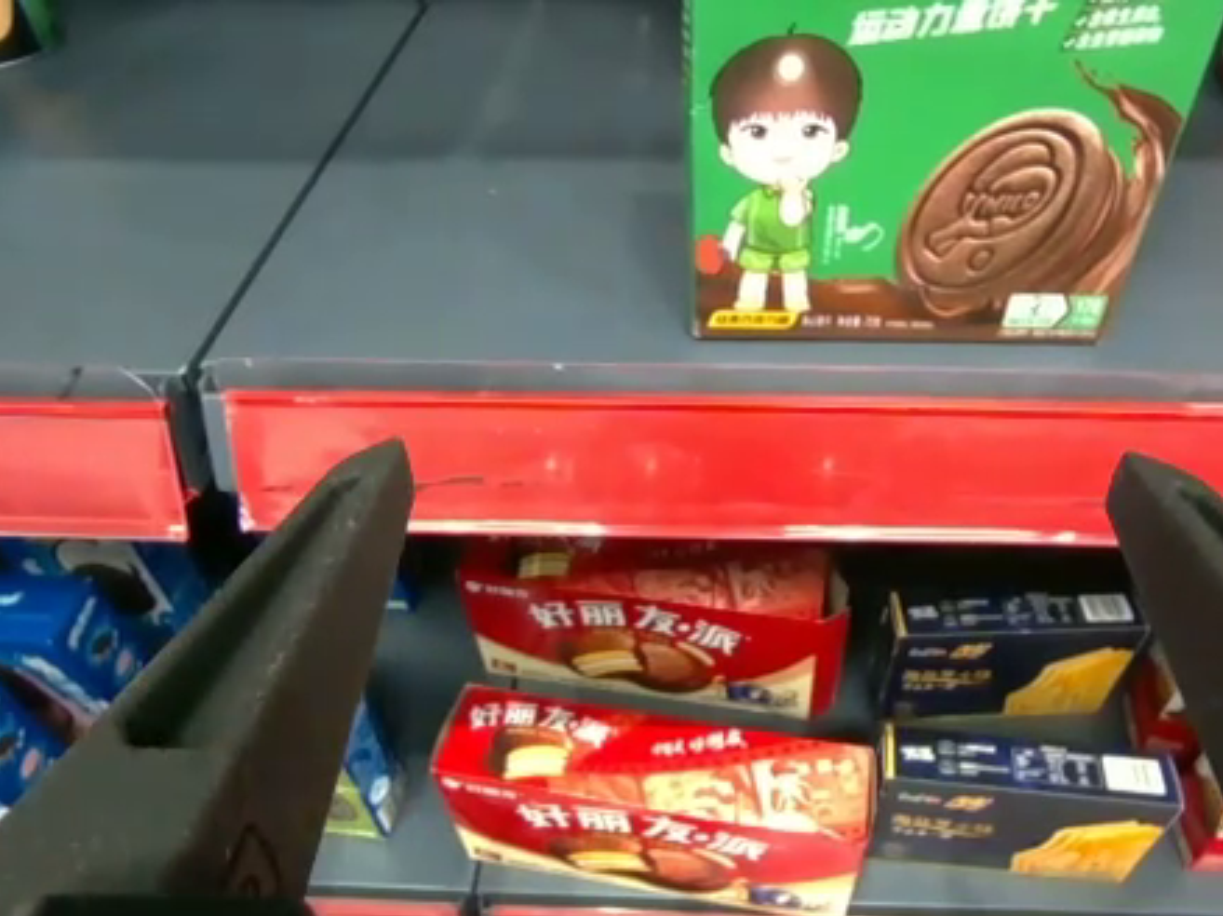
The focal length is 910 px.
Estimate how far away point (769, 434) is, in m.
0.252
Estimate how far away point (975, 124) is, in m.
0.203
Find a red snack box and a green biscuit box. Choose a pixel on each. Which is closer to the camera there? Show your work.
Red snack box: at (624, 797), depth ≈ 47.7 cm
Green biscuit box: at (934, 141), depth ≈ 20.7 cm
Comparison: 20.7 < 47.7
Closer: green biscuit box
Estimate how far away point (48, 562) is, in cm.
56.6
